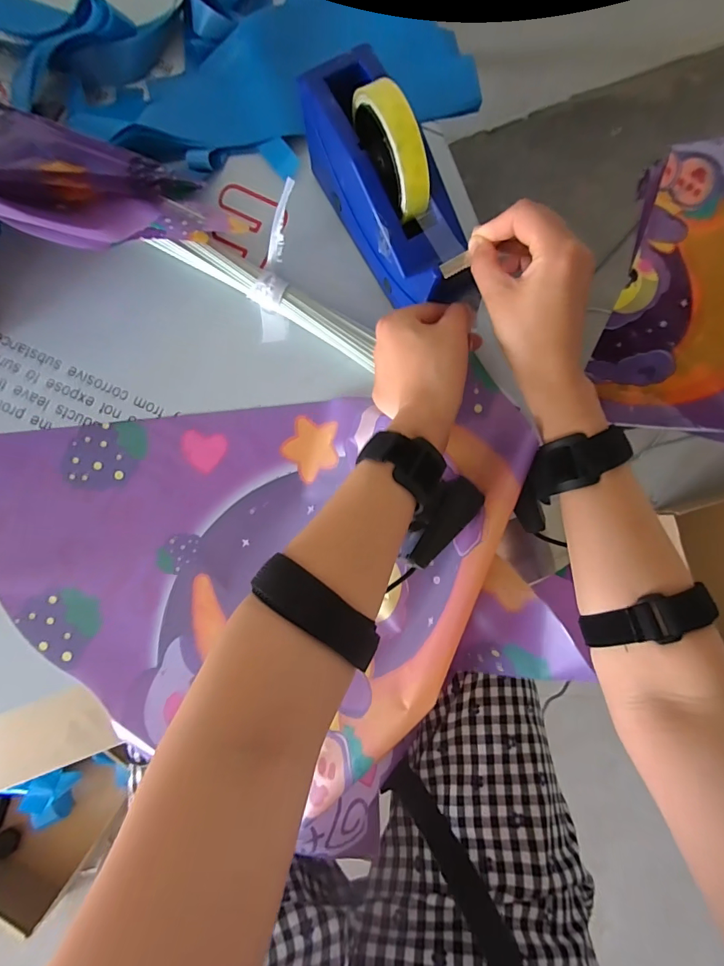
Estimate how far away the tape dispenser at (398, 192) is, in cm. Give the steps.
Edge pixels: (327, 61), (448, 302)
Physical size: about 21.8 cm
Apparent size = sqrt((448 - 327)^2 + (302 - 61)^2) = 270 px
Focal length: about 420 px
Depth = focal length * physical size / apparent size = 420 * 21.8 / 270 = 33.9 cm
